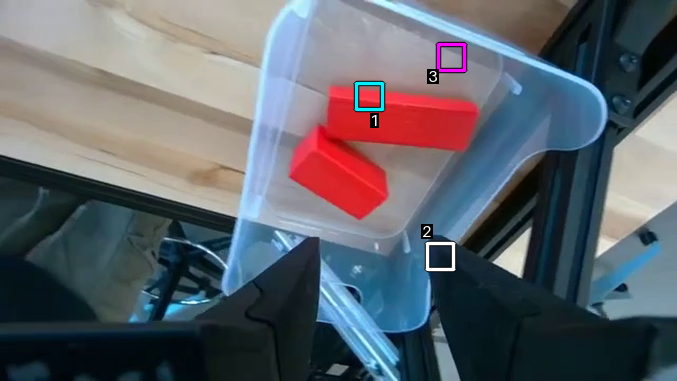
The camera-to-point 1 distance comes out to 19.8 centimetres.
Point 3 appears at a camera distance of 19.8 centimetres.
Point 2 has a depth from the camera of 9.3 centimetres.
